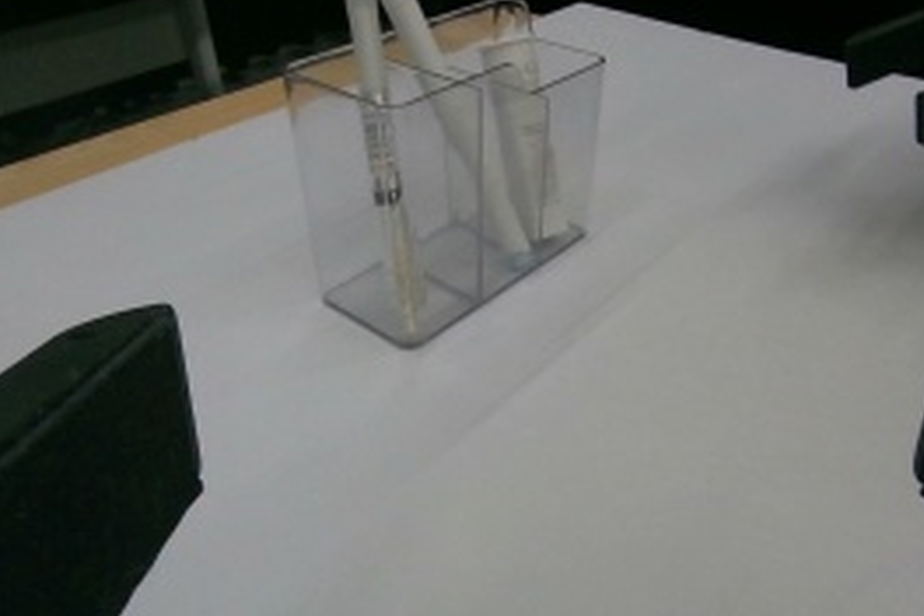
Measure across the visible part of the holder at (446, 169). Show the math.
Physical span ~ 13.4 cm
Opposite edges: (309, 219), (595, 127)
Span in the image = sqrt((595 - 309)**2 + (219 - 127)**2) = 300 px
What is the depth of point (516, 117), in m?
0.294
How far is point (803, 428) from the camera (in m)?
0.276
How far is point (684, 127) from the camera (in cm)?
48.3
